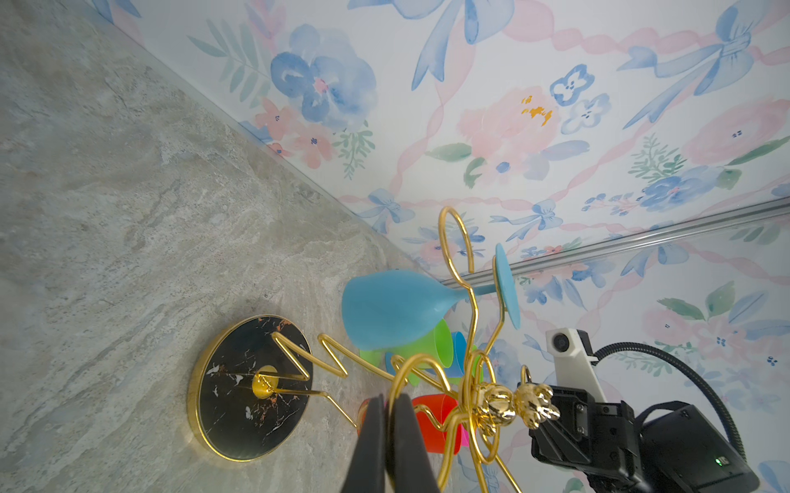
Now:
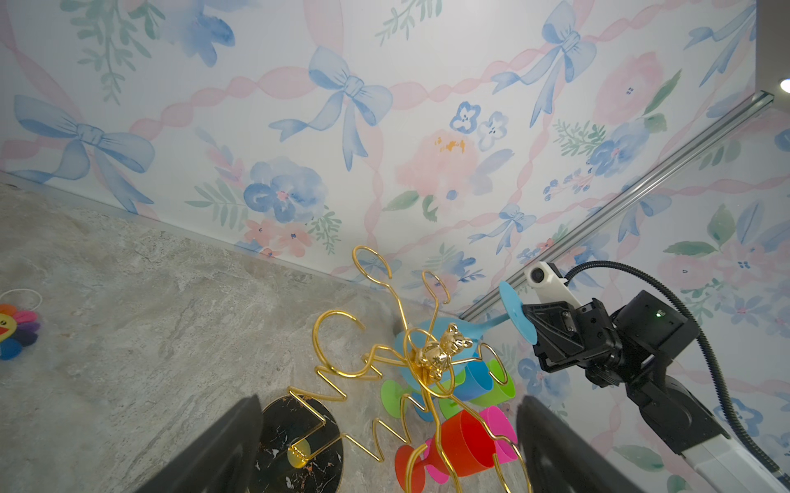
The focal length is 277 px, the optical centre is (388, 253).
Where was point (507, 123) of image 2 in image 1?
[606, 113]
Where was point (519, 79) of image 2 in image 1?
[655, 65]
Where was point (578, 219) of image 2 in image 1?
[596, 238]
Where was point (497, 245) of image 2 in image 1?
[512, 233]
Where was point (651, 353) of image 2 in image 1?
moved
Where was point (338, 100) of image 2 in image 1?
out of view
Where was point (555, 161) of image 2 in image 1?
[618, 176]
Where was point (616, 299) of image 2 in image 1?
[593, 327]
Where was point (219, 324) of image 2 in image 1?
[207, 223]
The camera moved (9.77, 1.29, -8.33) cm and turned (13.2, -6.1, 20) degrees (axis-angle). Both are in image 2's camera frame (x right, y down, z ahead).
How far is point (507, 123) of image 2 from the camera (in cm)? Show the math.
Match in image 1: (606, 113)
Lens distortion: small, but non-square pixels can throw off triangulation
Depth by eye ≈ 57.5 cm
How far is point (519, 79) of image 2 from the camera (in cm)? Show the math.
Match in image 1: (655, 65)
Lens distortion: small, but non-square pixels can throw off triangulation
Depth by eye ≈ 51.8 cm
